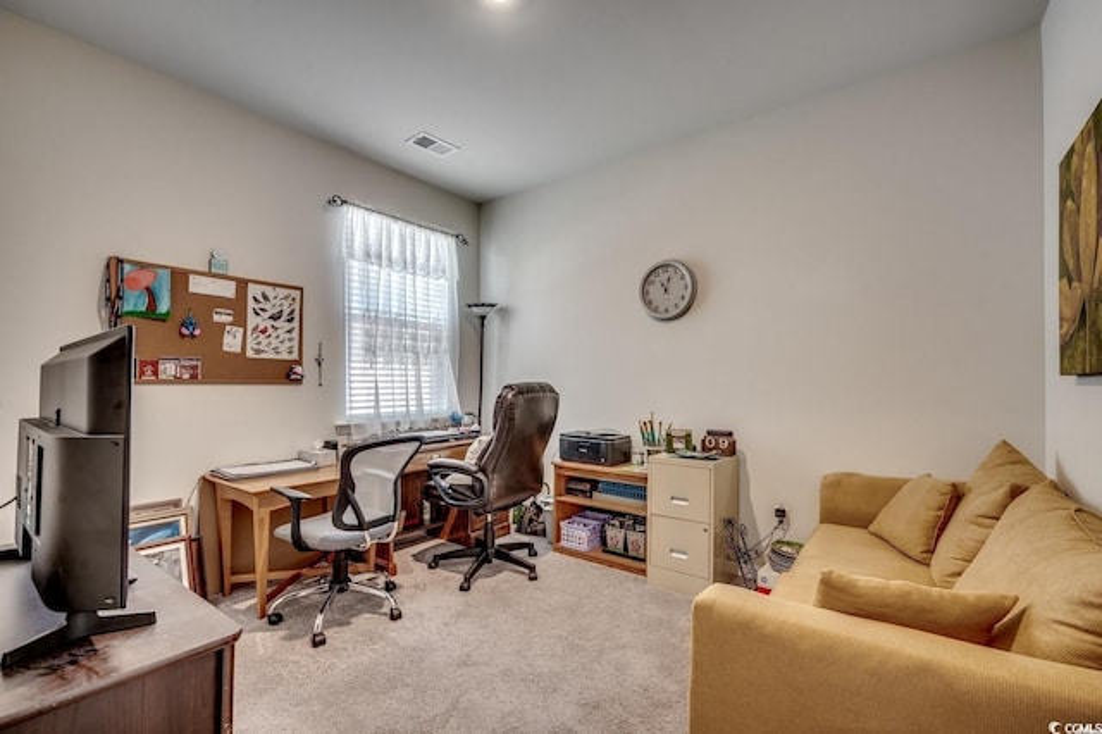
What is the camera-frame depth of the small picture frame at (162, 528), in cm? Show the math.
Edge pixels: (129, 535), (187, 522)
Physical size across the line of sight ≈ 31.1 cm
Size in pixels = √((187 - 129)² + (535 - 522)²) = 59 px
Focal length ≈ 510 px
Distance from the camera = focal length · physical size / size in pixels = 510 · 31.1 / 59 = 268.8 cm
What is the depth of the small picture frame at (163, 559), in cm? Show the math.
Edge pixels: (138, 554), (191, 554)
Physical size across the line of sight ≈ 27.8 cm
Size in pixels = 191 - 138 = 53 px
Distance from the camera = focal length · physical size / size in pixels = 510 · 27.8 / 53 = 267.5 cm
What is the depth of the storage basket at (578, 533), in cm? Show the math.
Edge pixels: (558, 533), (602, 533)
Physical size across the line of sight ≈ 30.6 cm
Size in pixels = 602 - 558 = 44 px
Distance from the camera = focal length · physical size / size in pixels = 510 · 30.6 / 44 = 354.7 cm
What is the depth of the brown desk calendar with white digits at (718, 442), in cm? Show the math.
Edge pixels: (700, 442), (736, 442)
Physical size across the line of sight ≈ 22.6 cm
Size in pixels = 736 - 700 = 36 px
Distance from the camera = focal length · physical size / size in pixels = 510 · 22.6 / 36 = 320.2 cm
